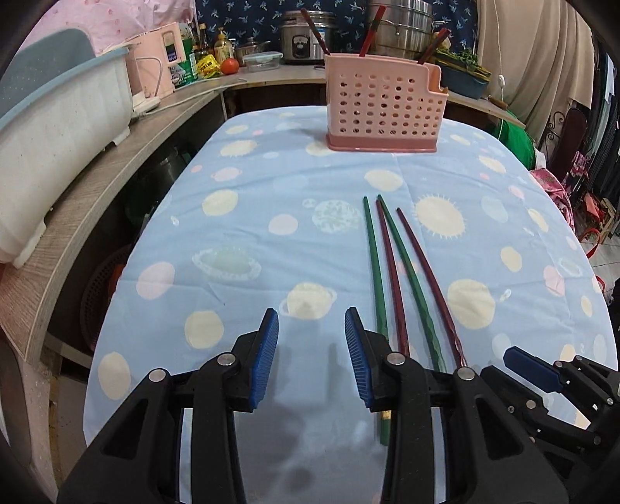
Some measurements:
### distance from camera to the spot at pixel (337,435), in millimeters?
123 mm

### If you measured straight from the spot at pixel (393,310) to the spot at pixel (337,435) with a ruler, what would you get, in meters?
0.105 m

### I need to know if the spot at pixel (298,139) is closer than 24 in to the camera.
yep

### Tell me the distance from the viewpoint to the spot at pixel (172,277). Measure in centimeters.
20.4 cm

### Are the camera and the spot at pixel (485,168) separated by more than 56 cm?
nope

